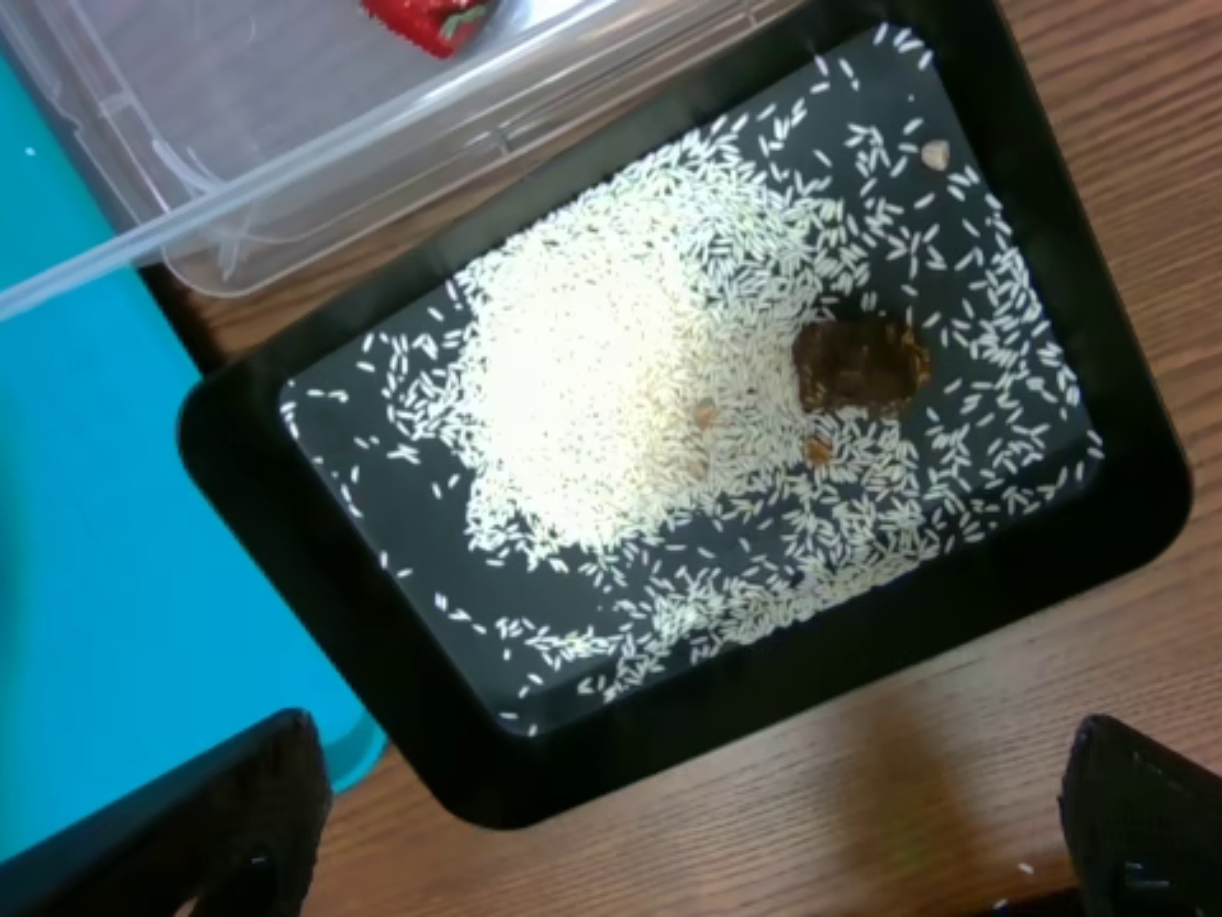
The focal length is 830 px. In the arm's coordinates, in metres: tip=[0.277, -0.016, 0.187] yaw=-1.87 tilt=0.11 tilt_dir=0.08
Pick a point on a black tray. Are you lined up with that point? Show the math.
Black tray: at (1080, 520)
Spot straight below the gripper: (718, 375)
Error right in the picture ≈ 0.124 m
Error up in the picture ≈ -0.046 m
Picture right, in the arm's axes = (cos(yaw), sin(yaw)) = (cos(-1.87), sin(-1.87)) = (-0.295, -0.956)
Picture up, in the arm's axes = (-sin(yaw), cos(yaw)) = (0.956, -0.295)
Move = error right × picture right + error up × picture up = 0.124 × (-0.295, -0.956) + (-0.046) × (0.956, -0.295) = (-0.081, -0.105) m
Target = tip + move = (0.277, -0.016) + (-0.081, -0.105) = (0.196, -0.121) m
Length of the move = √((-0.081)² + (-0.105)²) = 0.133 m
Lined up (within 0.02 m)? 0.133 ≥ 0.02, so no
